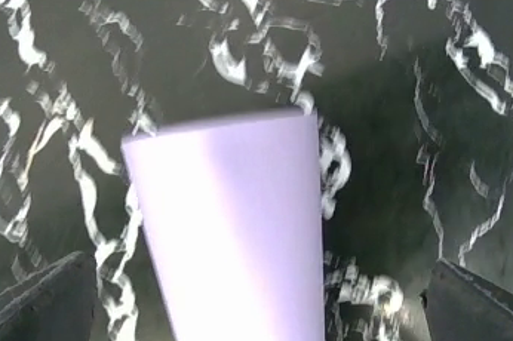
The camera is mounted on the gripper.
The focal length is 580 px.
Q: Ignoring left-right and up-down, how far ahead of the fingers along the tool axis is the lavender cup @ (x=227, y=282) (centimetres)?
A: 4.0 centimetres.
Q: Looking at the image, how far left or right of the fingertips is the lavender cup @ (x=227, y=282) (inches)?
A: Left 0.5 inches.
